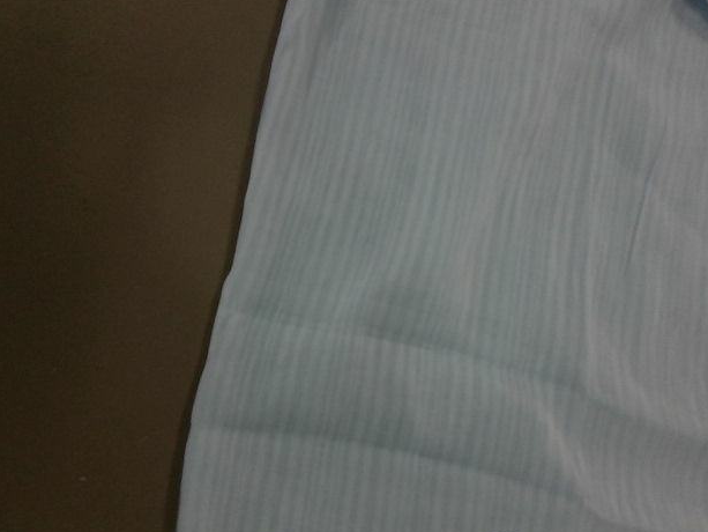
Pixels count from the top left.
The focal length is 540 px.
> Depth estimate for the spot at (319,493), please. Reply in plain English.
Maybe 7.8 inches.
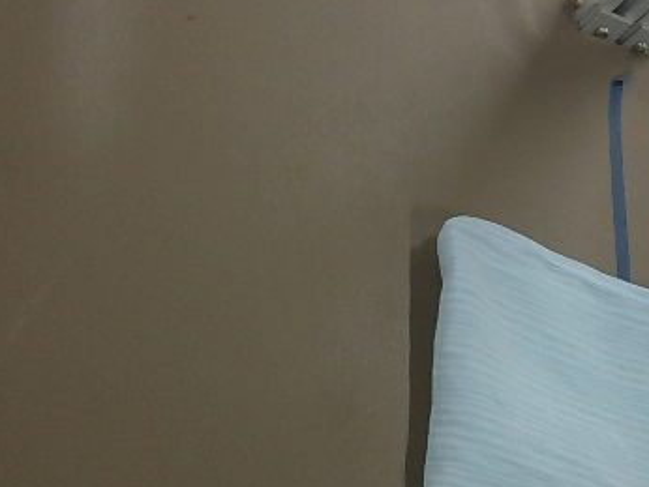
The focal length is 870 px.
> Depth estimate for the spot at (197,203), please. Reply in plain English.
Maybe 16.8 inches.
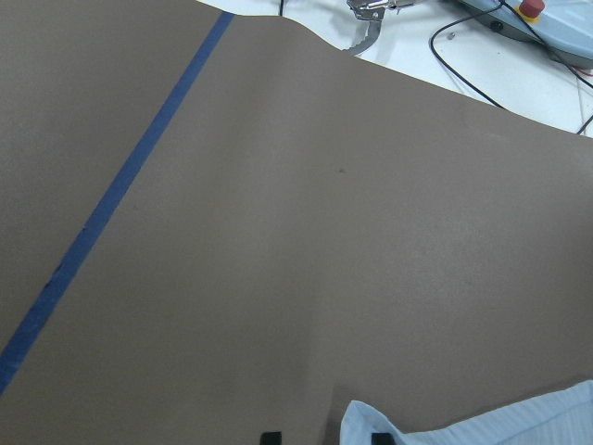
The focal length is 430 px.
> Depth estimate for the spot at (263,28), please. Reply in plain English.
Maybe 13.5 inches.
